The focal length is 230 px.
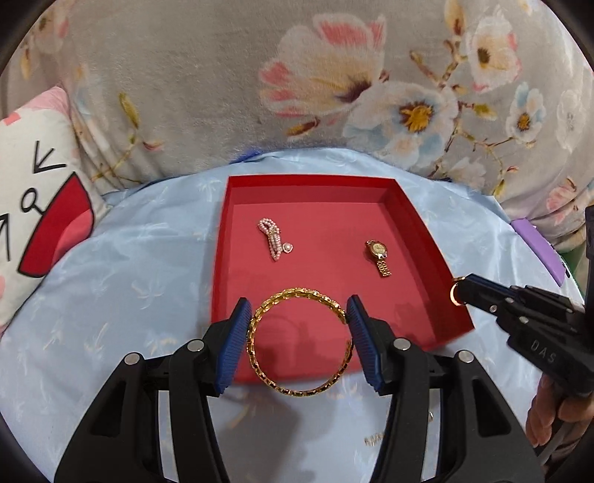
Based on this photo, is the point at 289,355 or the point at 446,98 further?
the point at 446,98

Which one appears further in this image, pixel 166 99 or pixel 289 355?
pixel 166 99

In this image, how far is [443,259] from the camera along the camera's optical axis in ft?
0.716

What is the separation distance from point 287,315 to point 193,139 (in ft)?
1.010

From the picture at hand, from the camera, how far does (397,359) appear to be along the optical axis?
65 mm

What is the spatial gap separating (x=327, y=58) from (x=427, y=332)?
37.0 cm

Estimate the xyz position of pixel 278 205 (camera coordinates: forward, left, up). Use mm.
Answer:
(319, 26, 50)

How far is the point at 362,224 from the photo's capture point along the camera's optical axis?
0.311m

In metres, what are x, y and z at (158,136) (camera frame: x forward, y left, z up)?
(0.298, 0.229, 0.174)

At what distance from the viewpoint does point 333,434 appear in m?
0.137

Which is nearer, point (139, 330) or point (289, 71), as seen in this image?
point (139, 330)

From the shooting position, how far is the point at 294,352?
193 millimetres

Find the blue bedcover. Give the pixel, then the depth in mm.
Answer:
(111, 297), 203 mm

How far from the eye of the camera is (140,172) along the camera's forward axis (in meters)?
0.342

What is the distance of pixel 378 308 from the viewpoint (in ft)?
0.754

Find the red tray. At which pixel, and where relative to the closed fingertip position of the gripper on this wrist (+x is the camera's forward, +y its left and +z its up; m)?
(438, 268), offset (0.096, -0.164, 0.003)

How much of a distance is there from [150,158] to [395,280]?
1.416 ft

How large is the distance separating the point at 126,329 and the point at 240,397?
0.143 m

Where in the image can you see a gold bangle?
[297,390]

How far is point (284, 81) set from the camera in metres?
0.267
